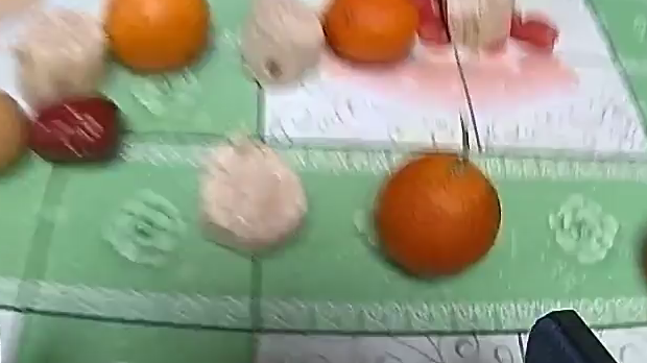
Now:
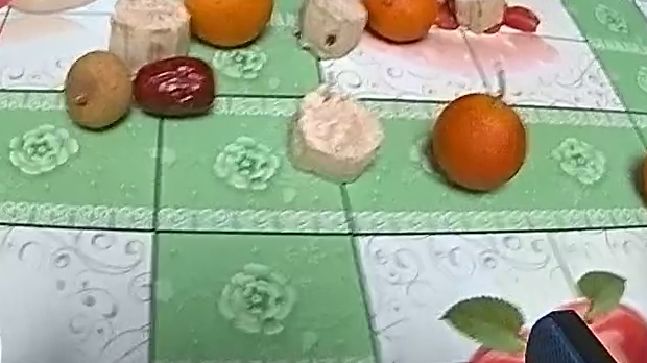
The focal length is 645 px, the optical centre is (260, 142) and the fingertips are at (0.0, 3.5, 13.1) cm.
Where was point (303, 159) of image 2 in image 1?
[208, 229]
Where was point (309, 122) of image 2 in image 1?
[215, 188]
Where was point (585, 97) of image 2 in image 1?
[605, 138]
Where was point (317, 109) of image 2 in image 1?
[228, 170]
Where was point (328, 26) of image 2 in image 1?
[268, 52]
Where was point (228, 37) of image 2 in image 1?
[153, 63]
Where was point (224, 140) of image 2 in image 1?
[127, 195]
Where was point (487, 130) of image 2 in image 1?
[442, 201]
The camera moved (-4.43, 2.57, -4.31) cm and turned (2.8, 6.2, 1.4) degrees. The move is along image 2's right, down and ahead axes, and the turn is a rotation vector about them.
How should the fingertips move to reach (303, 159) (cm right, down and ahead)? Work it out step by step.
Match in image 1: (208, 229)
Lens distortion: small
Without the rotation = (208, 229) rotated by (-2.8, -6.2, -1.4) degrees = (139, 265)
Parallax in x = 139 - 303 = -164 px
Pixels from centre = 139 - 260 = -121 px
Depth = (focal length * move right - pixels from centre * move ahead) / parallax = (645 * (-4.43) - (-121) * (-4.31)) / (-164) = (-2857.35 - 521.51) / (-164) = -3378.86 / (-164) = 20.6 cm
Right of the camera = (x - centre x) * depth / focal length = (303 - 260) * 20.6 / 645 = 1.4 cm
Down from the camera = (y - centre y) * depth / focal length = (159 - 142) * 20.6 / 645 = 0.5 cm
Offset = (right, down, depth) - fingertips = (1.4, 0.5, 20.6) - (0.0, 3.5, 13.1) = (1.4, -3.0, 7.5) cm
Would closing now pinch that exact spot? no
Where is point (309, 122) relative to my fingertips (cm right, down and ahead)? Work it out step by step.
Match in image 1: (215, 188)
Lens distortion: small
Without the rotation = (215, 188) rotated by (-2.8, -6.2, -1.4) degrees = (145, 223)
Parallax in x = 145 - 309 = -164 px
Pixels from centre = 145 - 260 = -115 px
Depth = (focal length * move right - pixels from centre * move ahead) / parallax = (645 * (-4.43) - (-115) * (-4.31)) / (-164) = (-2857.35 - 495.65) / (-164) = -3353 / (-164) = 20.4 cm
Right of the camera = (x - centre x) * depth / focal length = (309 - 260) * 20.4 / 645 = 1.5 cm
Down from the camera = (y - centre y) * depth / focal length = (122 - 142) * 20.4 / 645 = -0.6 cm
Offset = (right, down, depth) - fingertips = (1.5, -0.6, 20.4) - (0.0, 3.5, 13.1) = (1.5, -4.1, 7.3) cm
Would closing now pinch that exact spot? no
